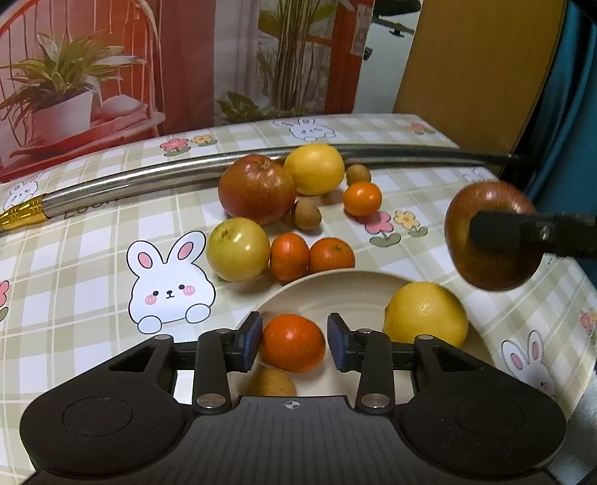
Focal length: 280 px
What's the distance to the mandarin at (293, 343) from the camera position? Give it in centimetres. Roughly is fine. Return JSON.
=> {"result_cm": 14}
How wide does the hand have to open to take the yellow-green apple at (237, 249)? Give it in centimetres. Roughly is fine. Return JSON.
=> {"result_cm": 5}
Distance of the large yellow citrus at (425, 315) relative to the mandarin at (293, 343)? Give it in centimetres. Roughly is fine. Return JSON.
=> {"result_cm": 8}
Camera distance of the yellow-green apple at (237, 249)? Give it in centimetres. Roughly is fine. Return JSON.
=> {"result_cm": 19}
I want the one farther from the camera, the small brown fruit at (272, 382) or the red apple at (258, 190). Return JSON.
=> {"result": "red apple"}
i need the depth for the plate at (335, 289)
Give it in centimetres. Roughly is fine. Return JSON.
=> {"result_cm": 20}
